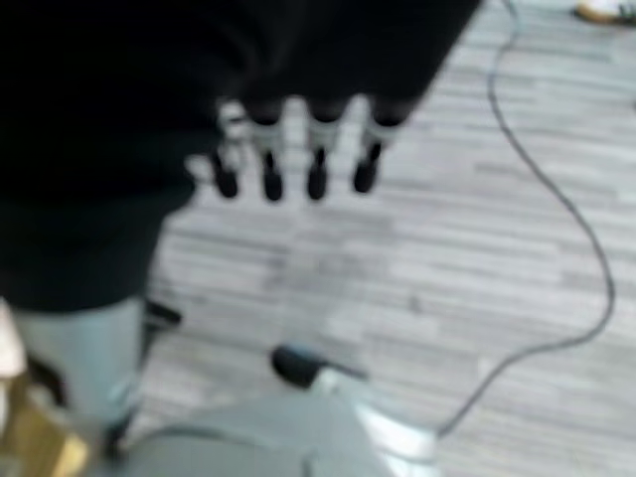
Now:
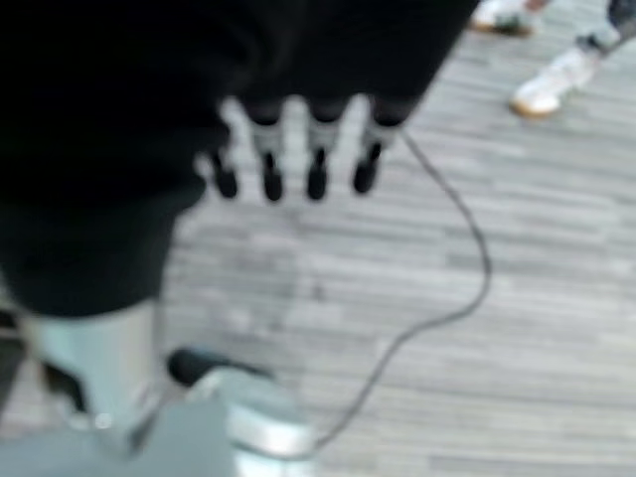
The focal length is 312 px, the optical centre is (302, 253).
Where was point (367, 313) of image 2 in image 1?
[467, 329]
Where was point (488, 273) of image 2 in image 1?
[612, 296]
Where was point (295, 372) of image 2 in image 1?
[390, 381]
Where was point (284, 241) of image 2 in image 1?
[379, 249]
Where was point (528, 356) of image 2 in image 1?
out of view
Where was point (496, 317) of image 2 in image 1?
[620, 346]
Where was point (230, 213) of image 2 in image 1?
[325, 219]
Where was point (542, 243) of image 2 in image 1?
out of view
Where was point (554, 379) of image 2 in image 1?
out of view
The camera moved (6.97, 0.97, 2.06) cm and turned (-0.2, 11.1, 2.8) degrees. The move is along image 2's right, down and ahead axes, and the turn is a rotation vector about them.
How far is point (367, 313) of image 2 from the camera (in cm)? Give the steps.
Same point in image 1: (467, 329)
Lens distortion: small
Without the rotation = (467, 329) rotated by (0.2, -11.1, -2.8) degrees = (399, 316)
Disparity in x = 399 - 367 = 32 px
Pixels from centre = 399 - 302 = 97 px
Depth = (focal length * move right - pixels from centre * move ahead) / disparity = (312 * 6.97 - 97 * 2.06) / 32 = (2174.64 - 199.82) / 32 = 1974.82 / 32 = 61.7 cm
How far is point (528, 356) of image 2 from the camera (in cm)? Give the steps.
Same point in image 1: out of view, so can't triangulate
Estimated depth: about 62.8 cm
